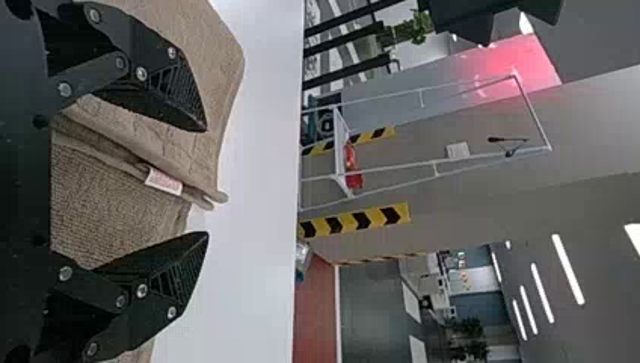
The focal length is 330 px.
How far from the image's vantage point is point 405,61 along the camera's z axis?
9.548 metres

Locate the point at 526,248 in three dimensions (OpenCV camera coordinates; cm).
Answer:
(476.3, 162.4, 770.6)

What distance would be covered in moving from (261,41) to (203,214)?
29.2 centimetres

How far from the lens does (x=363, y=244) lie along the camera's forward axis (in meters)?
2.405

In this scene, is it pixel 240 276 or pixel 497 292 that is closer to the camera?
pixel 240 276

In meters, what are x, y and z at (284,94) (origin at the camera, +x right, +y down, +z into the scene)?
(-0.062, -0.132, 0.507)

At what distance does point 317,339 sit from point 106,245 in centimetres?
253.0

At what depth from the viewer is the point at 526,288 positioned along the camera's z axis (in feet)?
26.651

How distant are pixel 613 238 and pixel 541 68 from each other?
8.713 feet

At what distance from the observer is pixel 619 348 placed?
406.5 centimetres

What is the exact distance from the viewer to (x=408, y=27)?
8.766 meters

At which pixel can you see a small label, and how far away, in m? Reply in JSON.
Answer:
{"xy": [163, 182], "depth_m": 0.237}

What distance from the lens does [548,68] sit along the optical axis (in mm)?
2157

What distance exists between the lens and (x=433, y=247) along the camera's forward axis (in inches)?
97.88

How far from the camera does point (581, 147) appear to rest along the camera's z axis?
177.6 centimetres

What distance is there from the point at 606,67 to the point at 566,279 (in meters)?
3.707

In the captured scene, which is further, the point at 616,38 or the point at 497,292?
the point at 497,292
